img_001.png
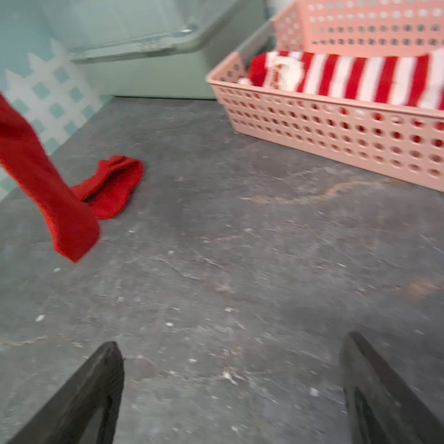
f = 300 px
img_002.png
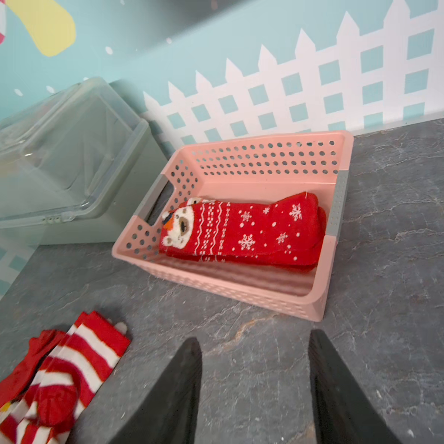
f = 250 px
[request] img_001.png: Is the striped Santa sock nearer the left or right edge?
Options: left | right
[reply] right
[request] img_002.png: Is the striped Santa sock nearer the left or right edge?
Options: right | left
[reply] left
